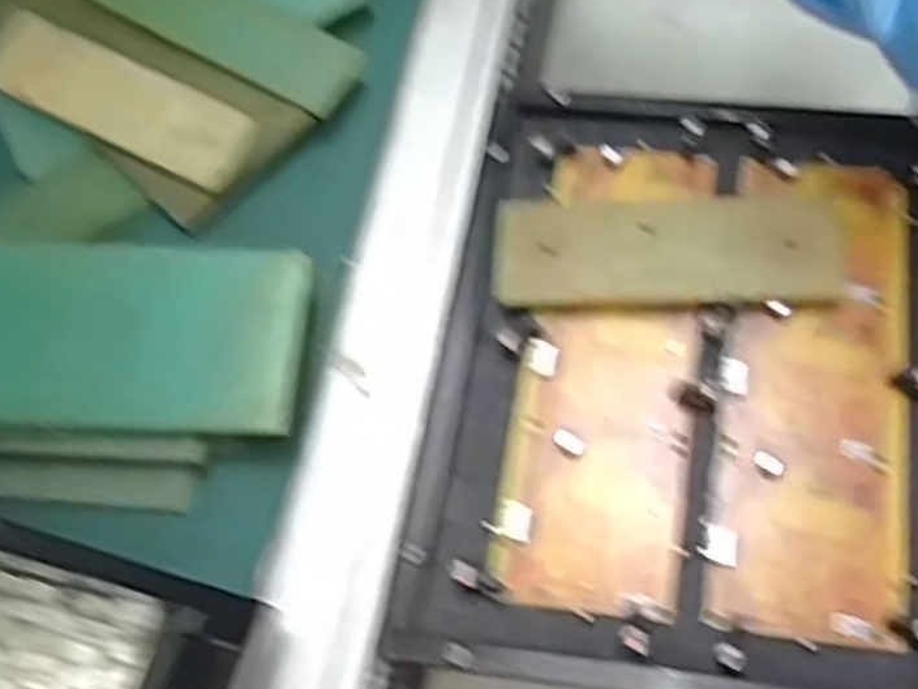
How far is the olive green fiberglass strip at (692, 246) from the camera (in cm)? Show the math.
Endpoints: (493, 257), (845, 248)
True size ~ 15.9 cm
Apparent size = sqrt((845 - 493)**2 + (257 - 248)**2) = 352 px
Focal length ~ 990 px
Depth = focal length * true size / apparent size = 990 * 15.9 / 352 = 44.7 cm
